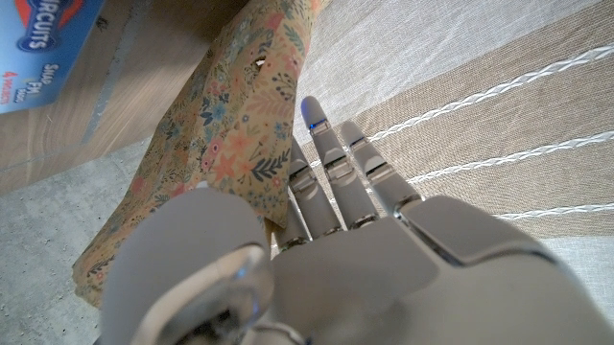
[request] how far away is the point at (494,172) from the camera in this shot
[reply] 0.369 m
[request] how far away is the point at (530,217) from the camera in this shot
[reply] 0.374 m
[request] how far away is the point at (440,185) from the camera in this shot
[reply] 0.421 m
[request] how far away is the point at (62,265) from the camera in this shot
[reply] 0.579 m
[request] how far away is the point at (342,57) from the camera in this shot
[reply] 0.406 m
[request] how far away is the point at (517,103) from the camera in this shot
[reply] 0.317 m
